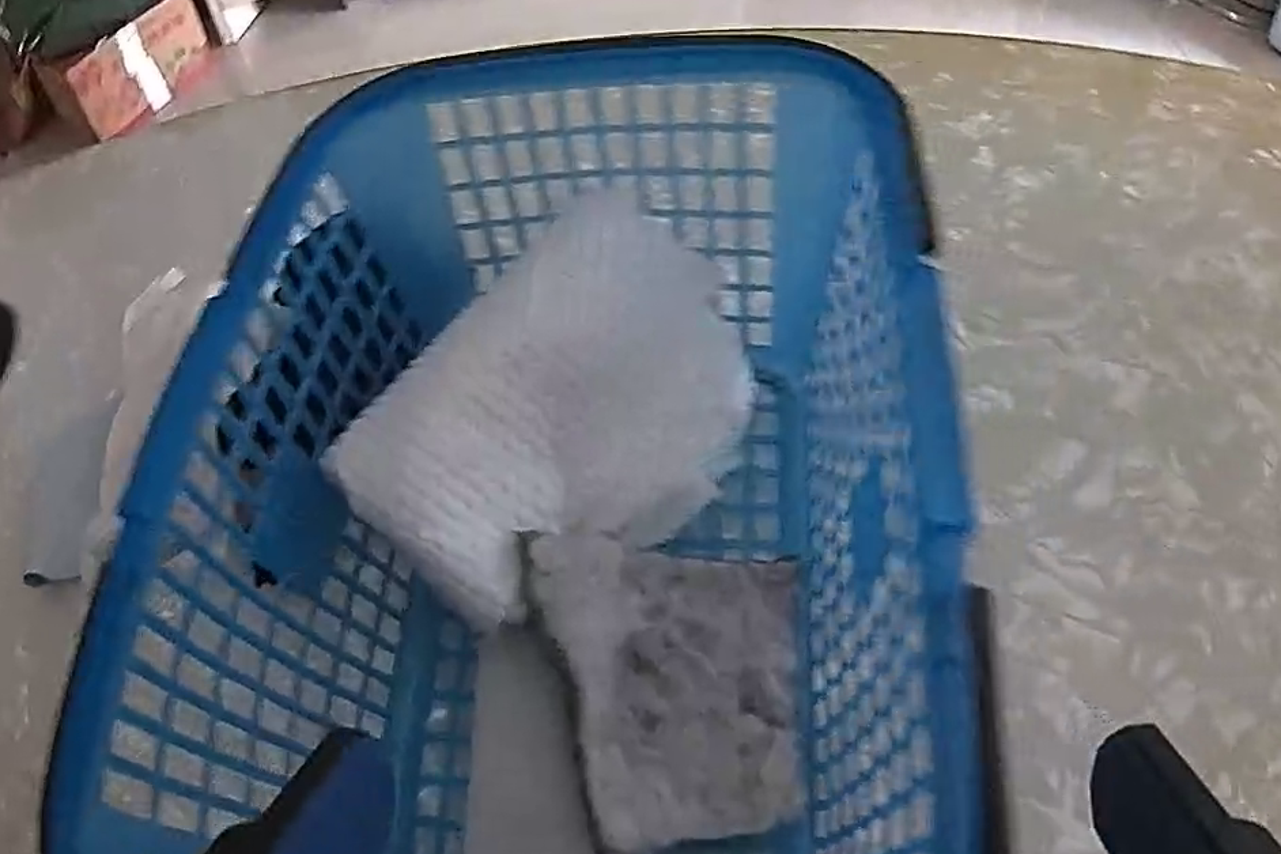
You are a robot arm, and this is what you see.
**Question:** Is the width of the grey fuzzy cloth seen at <680, 695> smaller than 16 cm?
**Answer:** Yes.

**Question:** Moving the white knitted cloth seen at <548, 411> toward the grey fuzzy cloth seen at <680, 695>: up or down, as seen in the picture?
**Answer:** down

